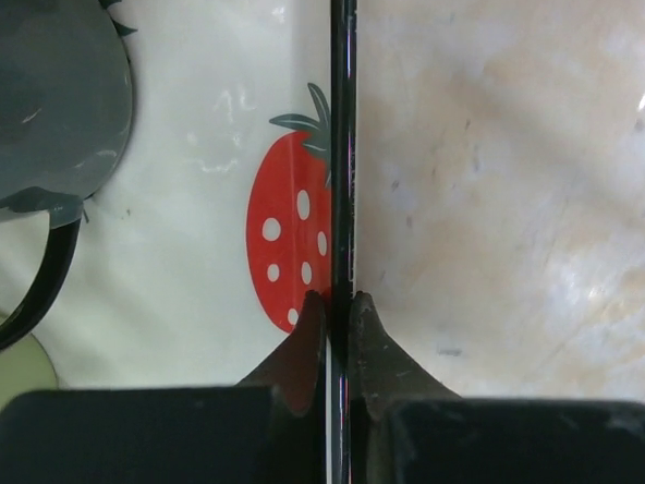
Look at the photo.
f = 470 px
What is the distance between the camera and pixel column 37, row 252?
Close to 199 mm.

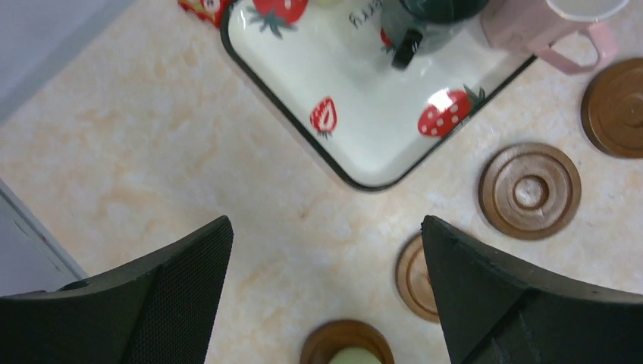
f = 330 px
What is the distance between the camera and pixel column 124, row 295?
Close to 69 mm.

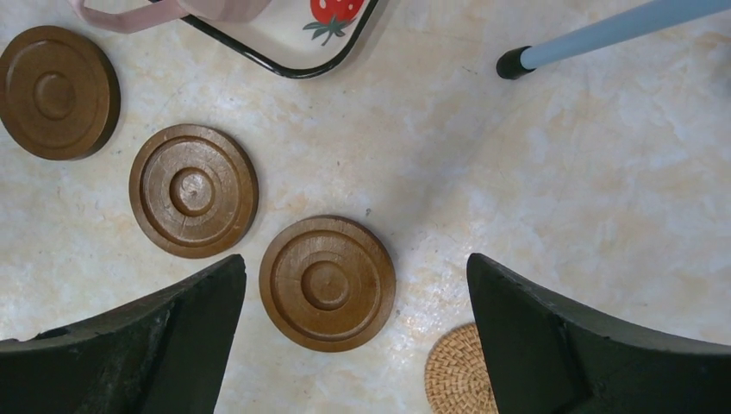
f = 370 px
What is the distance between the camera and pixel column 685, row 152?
Close to 257 mm.

